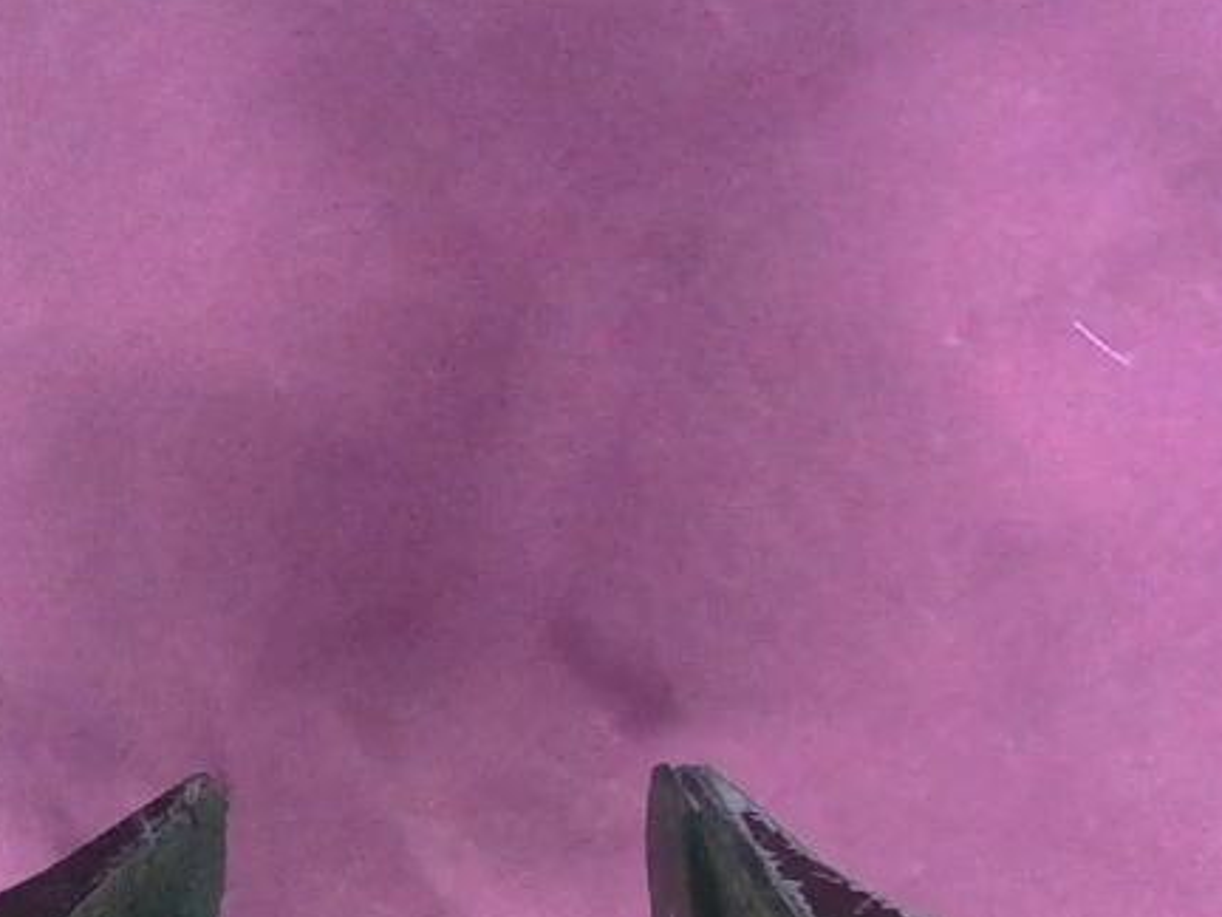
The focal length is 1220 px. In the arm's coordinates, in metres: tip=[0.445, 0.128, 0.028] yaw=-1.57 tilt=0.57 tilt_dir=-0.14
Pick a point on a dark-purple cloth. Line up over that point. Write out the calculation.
Dark-purple cloth: at (422, 360)
Going straight down, the gripper lands at: (450, 742)
Gap right in the image ≈ -0.003 m
Gap up in the image ≈ 0.050 m
Image right, in the arm's axes = (cos(yaw), sin(yaw)) = (cos(-1.57), sin(-1.57)) = (0.001, -1.000)
Image up, in the arm's axes = (-sin(yaw), cos(yaw)) = (1.000, 0.001)
Move = gap right × image right + gap up × image up = -0.003 × (0.001, -1.000) + 0.050 × (1.000, 0.001) = (0.050, 0.003) m
New position = tip + move = (0.445, 0.128) + (0.050, 0.003) = (0.495, 0.131) m
Distance to move = √(0.050² + 0.003²) = 0.050 m
Lined up already (within 0.02 m)? 0.050 ≥ 0.02, so no
